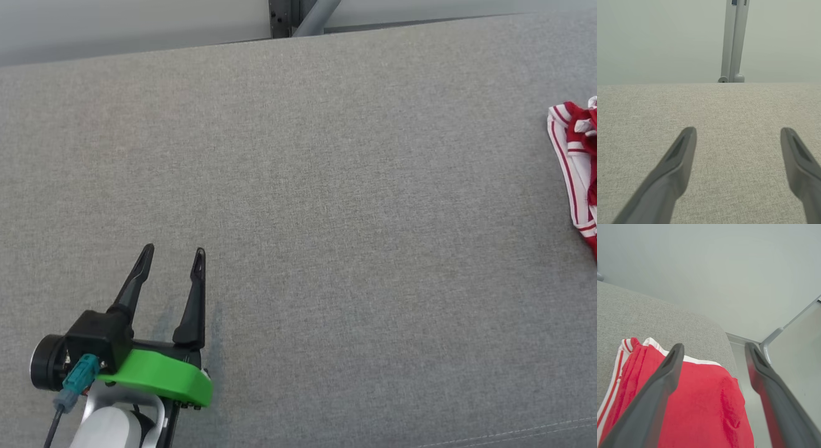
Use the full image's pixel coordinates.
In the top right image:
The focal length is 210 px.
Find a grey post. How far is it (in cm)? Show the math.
Position in the image: (734, 26)
Edge pixels: (724, 27), (745, 29)
Apparent span = sqrt((745 - 724)^2 + (29 - 27)^2) = 21 px
Real span: about 7.0 cm
Depth = focal length * real span / apparent span = 210 * 7.0 / 21 = 70.0 cm
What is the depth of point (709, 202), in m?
0.193
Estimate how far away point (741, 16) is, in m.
0.648
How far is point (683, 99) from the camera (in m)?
0.339
